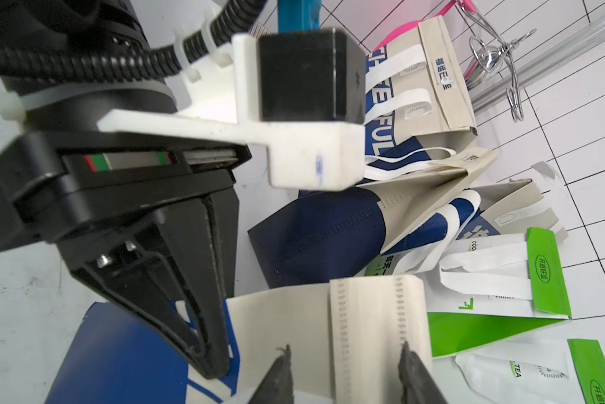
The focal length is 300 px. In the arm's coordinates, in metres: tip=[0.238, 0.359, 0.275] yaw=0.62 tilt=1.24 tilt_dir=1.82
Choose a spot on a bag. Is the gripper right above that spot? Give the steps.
Bag: pixel (532, 396)
Spot straight below the gripper: (331, 372)
Error right in the picture: about 0.346 m
Error up in the picture: about 0.013 m, after correcting for the viewing angle (in raw pixels, the point is below the landing spot)
Picture right, in the arm's axes = (cos(yaw), sin(yaw)) = (cos(0.62), sin(0.62)) = (0.814, 0.581)
Picture up, in the arm's axes = (-sin(yaw), cos(yaw)) = (-0.581, 0.814)
Move = error right * picture right + error up * picture up = 0.346 * (0.814, 0.581) + 0.013 * (-0.581, 0.814) = (0.274, 0.212) m
New position = tip + move = (0.238, 0.359) + (0.274, 0.212) = (0.512, 0.571) m
Distance to move = sqrt(0.274^2 + 0.212^2) = 0.346 m
Lined up (within 0.02 m)? 0.346 >= 0.02, so no
